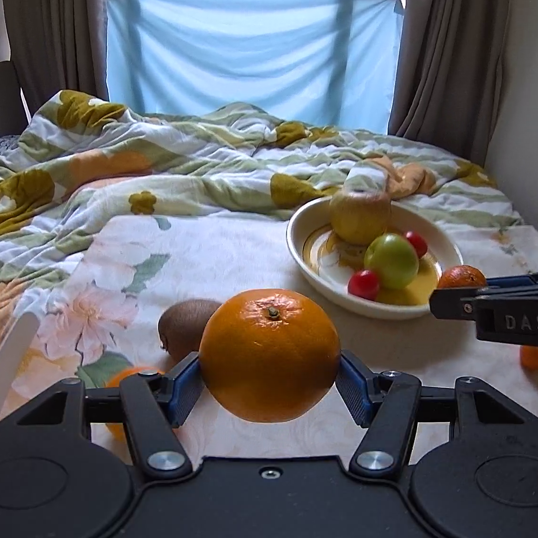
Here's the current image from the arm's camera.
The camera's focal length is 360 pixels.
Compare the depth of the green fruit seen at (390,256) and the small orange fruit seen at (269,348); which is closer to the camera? The small orange fruit.
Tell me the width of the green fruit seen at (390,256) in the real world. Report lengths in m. 0.055 m.
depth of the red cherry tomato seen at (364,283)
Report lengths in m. 0.311 m.
